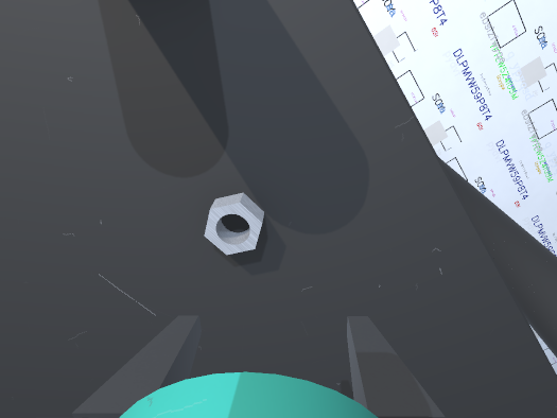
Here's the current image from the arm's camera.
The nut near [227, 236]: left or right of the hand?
left
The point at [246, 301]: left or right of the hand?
left
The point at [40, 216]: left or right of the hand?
left
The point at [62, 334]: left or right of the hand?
left
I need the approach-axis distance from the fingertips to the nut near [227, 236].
0.171 metres
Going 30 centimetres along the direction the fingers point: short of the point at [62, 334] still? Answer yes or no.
no
